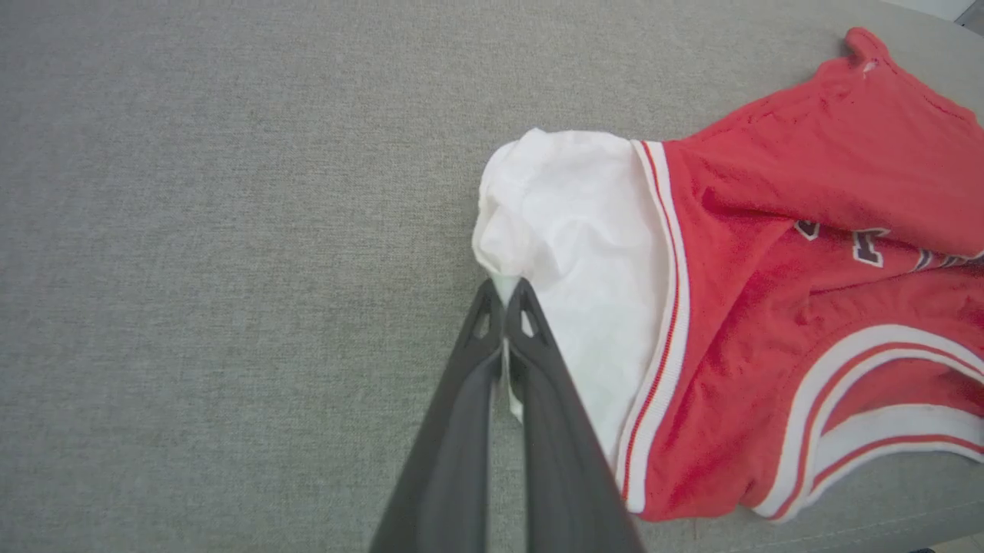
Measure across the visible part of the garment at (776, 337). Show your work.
True size ≈ 18.0 cm
Edge pixels: (709, 128), (825, 488)
Size in the image = sqrt((825 - 709)^2 + (488 - 128)^2) = 378 px
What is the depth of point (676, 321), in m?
0.16
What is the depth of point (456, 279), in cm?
16.0
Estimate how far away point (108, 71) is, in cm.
18.8
